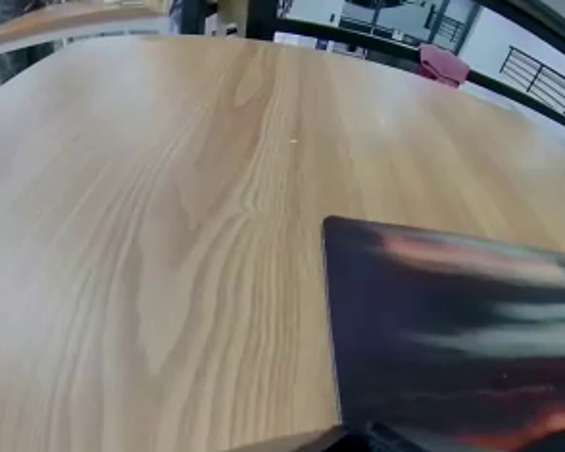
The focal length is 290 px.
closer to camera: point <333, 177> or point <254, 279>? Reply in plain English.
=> In the depth comparison of point <333, 177> and point <254, 279>, the closer one is point <254, 279>.
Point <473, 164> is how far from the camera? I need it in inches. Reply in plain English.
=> Point <473, 164> sits 10.7in from the camera.
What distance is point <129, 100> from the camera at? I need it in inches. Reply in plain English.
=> In this image, the depth of point <129, 100> is roughly 10.7in.
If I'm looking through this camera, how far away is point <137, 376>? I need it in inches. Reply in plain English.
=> Looking through the camera, point <137, 376> is about 4.0in away.
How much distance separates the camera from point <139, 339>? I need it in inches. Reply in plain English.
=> The estimated depth of point <139, 339> from the camera is 4.4in.
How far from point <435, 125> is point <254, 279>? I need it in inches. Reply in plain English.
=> The estimated distance from point <435, 125> to point <254, 279> is 12.4in.
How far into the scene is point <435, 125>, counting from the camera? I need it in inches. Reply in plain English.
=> The camera's distance to point <435, 125> comes out to 12.9in.
